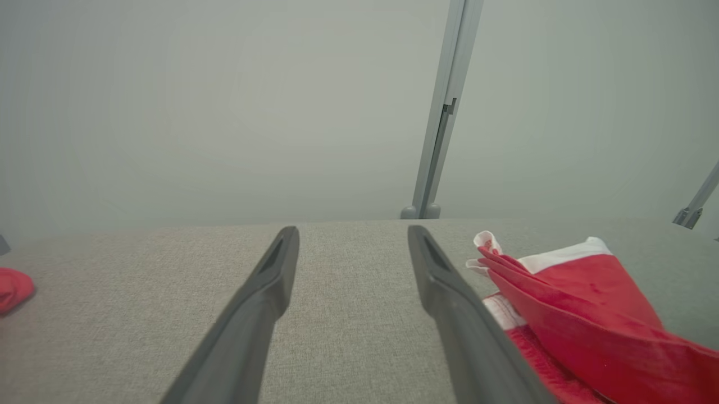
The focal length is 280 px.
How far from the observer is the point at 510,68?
1.954ft

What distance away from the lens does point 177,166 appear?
22.08 inches

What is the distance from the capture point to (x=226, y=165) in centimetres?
57.9

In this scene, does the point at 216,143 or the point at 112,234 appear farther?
the point at 216,143

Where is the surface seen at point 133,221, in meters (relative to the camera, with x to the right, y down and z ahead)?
(-0.503, 0.018, 0.598)

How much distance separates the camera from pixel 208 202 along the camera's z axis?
0.61 metres

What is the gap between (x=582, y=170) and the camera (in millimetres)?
762

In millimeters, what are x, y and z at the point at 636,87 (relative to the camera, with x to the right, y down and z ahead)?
(692, -317, 661)

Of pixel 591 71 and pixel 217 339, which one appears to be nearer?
pixel 217 339

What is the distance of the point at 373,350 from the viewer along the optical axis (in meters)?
0.20

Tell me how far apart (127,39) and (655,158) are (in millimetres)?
1314

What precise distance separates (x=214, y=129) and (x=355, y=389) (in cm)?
54.2

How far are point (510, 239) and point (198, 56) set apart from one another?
587 millimetres

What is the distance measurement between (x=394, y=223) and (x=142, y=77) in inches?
20.07

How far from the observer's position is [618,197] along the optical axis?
0.84m

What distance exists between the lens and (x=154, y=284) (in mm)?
249

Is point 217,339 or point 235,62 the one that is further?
point 235,62

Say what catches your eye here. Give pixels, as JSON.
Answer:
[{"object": "garment", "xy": [589, 314]}]
